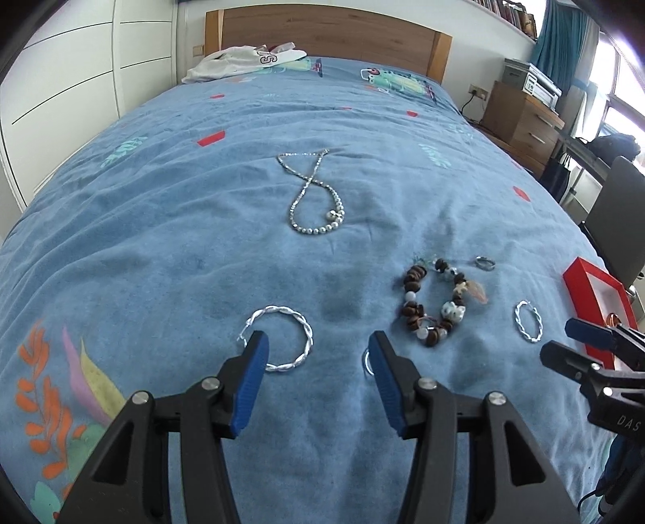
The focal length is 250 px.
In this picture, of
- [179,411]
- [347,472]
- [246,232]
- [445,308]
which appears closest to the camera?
[179,411]

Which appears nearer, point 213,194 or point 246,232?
point 246,232

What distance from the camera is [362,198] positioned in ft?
0.712

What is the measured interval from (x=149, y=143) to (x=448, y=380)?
0.464 metres

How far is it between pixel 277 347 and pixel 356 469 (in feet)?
0.266

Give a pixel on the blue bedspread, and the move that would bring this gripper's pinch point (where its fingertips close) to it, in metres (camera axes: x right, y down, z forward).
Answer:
[161,250], offset (-0.115, -0.050, 0.023)

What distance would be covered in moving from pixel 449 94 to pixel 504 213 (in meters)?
1.647

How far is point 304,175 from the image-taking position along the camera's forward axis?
0.234m

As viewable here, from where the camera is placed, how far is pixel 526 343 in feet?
0.456

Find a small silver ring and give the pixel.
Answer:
(366, 360)

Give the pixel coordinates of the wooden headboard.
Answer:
[322, 32]

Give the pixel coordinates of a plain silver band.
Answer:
[485, 263]

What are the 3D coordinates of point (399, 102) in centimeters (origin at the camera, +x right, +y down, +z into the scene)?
(26.9, -56.5, 65.6)

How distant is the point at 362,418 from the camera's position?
0.112m

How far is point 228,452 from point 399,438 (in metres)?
0.089

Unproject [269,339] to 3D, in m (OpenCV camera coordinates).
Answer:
(-0.028, 0.038, 0.134)

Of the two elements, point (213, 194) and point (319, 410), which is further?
point (213, 194)

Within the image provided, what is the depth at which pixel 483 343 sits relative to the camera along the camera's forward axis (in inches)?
5.45

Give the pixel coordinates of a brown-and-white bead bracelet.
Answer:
[433, 302]

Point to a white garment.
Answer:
(238, 60)

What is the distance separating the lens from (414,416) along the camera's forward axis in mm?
63

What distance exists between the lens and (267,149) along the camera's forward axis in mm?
265

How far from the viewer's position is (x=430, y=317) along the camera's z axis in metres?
0.153
